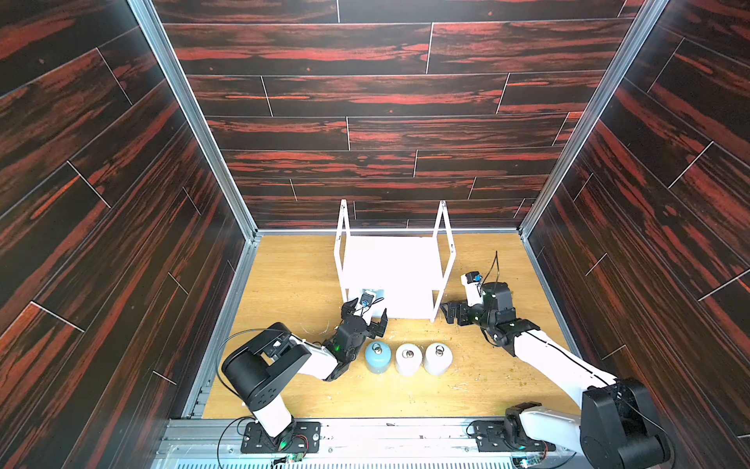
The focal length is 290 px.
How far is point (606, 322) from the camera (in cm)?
82.1
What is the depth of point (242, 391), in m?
0.458
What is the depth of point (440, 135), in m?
0.919
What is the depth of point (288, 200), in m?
1.134
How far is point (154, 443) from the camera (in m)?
0.726
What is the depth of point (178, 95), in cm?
80.9
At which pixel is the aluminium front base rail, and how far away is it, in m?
(176, 443), 0.743 m
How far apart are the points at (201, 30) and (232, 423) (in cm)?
97.5
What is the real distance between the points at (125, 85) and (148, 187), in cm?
22.2
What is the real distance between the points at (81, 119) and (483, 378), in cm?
112.0
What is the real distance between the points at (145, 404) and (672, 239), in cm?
128.1
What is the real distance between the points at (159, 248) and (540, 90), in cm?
113.2
